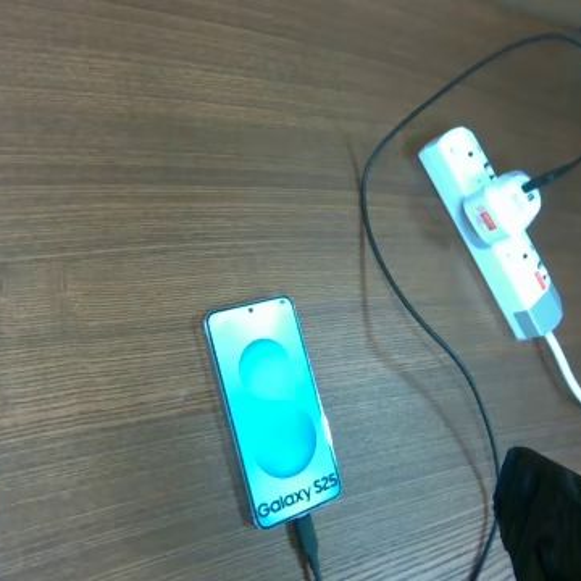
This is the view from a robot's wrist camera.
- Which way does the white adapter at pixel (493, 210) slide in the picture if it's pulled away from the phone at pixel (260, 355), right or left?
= right
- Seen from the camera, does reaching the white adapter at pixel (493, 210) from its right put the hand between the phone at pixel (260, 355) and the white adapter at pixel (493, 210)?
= no
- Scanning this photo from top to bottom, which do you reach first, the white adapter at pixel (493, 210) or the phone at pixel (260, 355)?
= the white adapter
